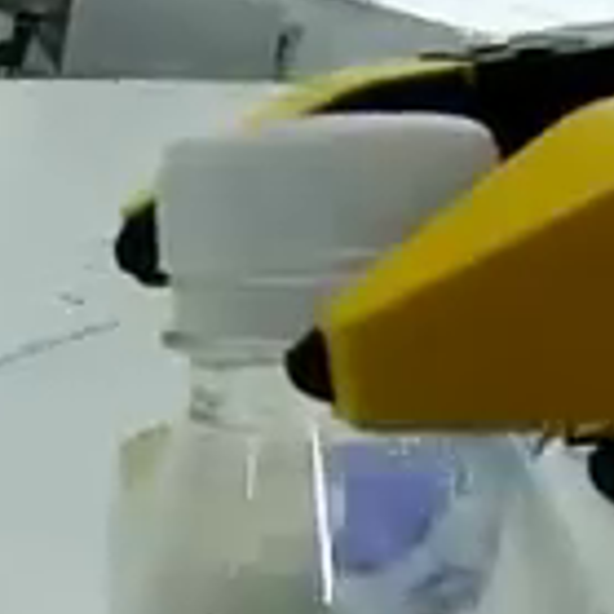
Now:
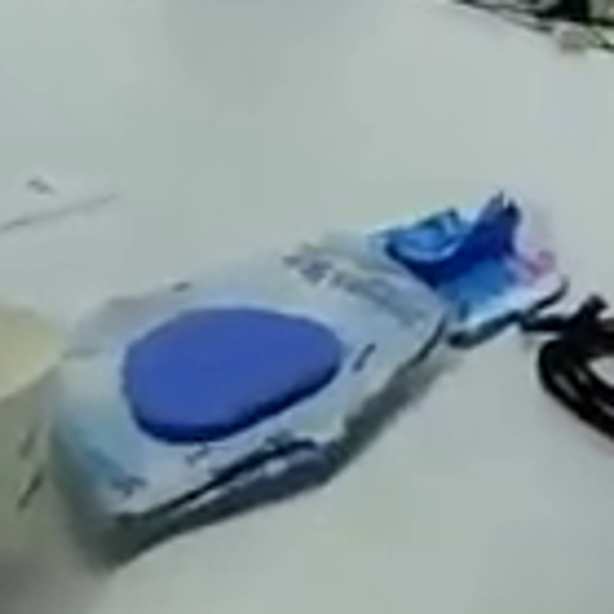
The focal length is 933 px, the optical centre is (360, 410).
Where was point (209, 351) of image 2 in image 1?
hidden
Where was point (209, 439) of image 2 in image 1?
[379, 569]
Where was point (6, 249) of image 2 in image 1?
[64, 368]
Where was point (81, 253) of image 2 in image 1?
[145, 375]
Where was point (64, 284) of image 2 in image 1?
[144, 408]
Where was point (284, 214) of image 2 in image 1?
hidden
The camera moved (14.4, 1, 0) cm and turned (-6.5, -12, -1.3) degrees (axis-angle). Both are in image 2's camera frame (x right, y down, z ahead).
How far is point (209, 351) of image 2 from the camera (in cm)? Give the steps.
In image 1: hidden, so can't triangulate
Depth by eye ≈ 41.3 cm
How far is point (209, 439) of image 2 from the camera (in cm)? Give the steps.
In image 1: (379, 569)
Lens distortion: small
Corrected for the turn = (379, 569) rotated by (6.5, 12, 1.3) degrees = (574, 467)
Disparity in x = 574 - 209 = 365 px
Pixels from centre = 574 - 360 = 214 px
Depth = (focal length · move right - pixels from centre · move ahead) / disparity = (933 · 14.4 - 214 · 0) / 365 = (13435.2 - 0) / 365 = 13435.2 / 365 = 36.8 cm
